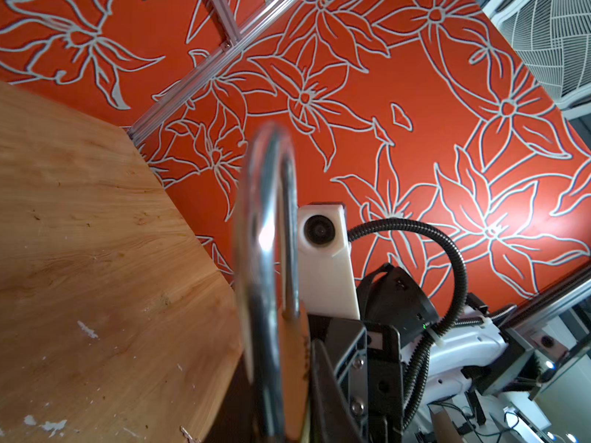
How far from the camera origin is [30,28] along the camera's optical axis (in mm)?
369

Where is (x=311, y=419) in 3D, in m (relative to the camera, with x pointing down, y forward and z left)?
(0.050, 0.070, -0.004)

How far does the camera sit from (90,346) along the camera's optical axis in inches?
10.83

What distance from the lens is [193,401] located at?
1.160ft

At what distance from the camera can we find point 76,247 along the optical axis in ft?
1.071

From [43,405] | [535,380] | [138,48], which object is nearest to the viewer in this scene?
[43,405]

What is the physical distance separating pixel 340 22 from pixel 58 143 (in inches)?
28.04

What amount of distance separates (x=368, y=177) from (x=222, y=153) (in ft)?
1.386

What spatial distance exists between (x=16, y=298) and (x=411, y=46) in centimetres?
89.0

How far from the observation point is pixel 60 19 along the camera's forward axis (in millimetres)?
385

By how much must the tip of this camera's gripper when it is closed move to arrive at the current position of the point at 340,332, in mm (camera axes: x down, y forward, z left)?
(13, 55, -33)

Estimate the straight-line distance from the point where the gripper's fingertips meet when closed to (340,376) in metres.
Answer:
0.057

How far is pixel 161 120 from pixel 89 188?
38.5 cm

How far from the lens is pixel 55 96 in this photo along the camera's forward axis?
0.475 meters

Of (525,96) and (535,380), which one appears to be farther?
(525,96)

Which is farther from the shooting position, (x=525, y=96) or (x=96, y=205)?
(x=525, y=96)

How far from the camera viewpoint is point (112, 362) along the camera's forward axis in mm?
286

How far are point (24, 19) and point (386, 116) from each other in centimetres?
74.7

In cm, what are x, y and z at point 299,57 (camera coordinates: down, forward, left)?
(-43.3, 68.7, -1.0)

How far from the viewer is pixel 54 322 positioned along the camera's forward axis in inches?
10.09

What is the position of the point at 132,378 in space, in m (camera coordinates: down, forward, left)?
(0.179, 0.297, 0.199)

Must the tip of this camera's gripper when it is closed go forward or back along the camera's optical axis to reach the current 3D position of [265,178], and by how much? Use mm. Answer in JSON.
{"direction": "back", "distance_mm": 42}

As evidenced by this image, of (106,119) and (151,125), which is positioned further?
(151,125)

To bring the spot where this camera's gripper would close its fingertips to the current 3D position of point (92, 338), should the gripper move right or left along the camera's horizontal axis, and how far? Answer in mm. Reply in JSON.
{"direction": "left", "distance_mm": 232}

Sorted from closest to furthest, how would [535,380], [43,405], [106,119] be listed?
[43,405] < [535,380] < [106,119]

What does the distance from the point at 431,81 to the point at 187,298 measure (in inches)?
30.38

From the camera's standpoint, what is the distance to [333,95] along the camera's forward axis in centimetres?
68.8
